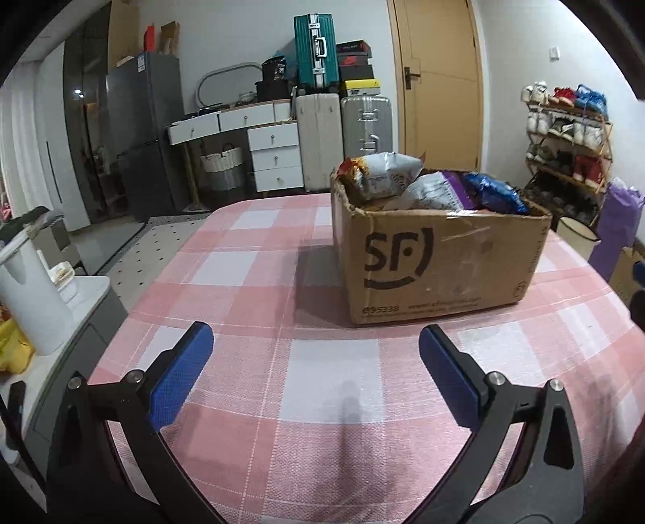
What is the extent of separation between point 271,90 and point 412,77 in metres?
1.67

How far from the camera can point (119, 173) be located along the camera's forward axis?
196.6 centimetres

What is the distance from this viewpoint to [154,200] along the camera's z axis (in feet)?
6.67

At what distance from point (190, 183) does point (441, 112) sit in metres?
2.96

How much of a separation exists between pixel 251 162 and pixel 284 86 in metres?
0.80

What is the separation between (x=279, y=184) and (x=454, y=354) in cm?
224.5

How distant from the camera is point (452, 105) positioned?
230.5 cm

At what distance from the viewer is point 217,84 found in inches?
74.03

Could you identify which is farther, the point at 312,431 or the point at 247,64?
the point at 247,64

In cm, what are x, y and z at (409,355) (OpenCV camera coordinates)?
(9.7, 10.6, 23.4)

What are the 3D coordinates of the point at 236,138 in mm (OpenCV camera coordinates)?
(-754, -1088, 2027)

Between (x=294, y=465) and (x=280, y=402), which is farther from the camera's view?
(x=280, y=402)

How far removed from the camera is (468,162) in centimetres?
267.7

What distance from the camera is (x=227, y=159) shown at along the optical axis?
6.610ft

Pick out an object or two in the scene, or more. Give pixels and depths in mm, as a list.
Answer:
- table (331, 363): 238 mm

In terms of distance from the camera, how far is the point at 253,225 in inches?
20.73

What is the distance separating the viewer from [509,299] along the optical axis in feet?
0.84

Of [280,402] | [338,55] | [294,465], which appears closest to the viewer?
[294,465]
